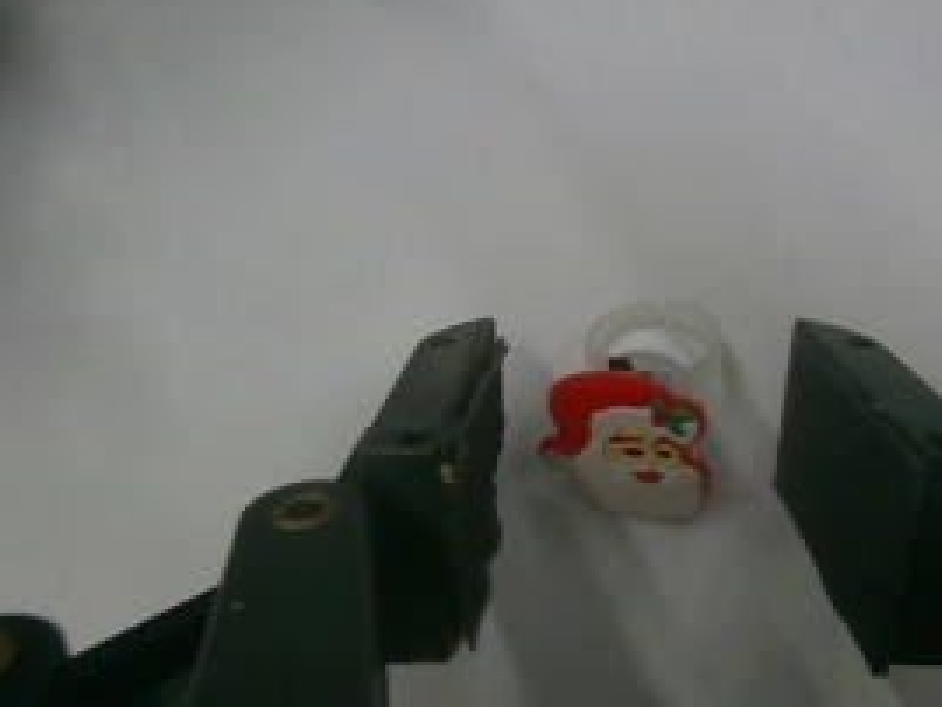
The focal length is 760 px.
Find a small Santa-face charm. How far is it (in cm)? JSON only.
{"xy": [632, 428], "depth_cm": 9.3}
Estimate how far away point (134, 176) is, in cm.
14.2
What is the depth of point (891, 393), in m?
0.08
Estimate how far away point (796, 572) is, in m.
0.10
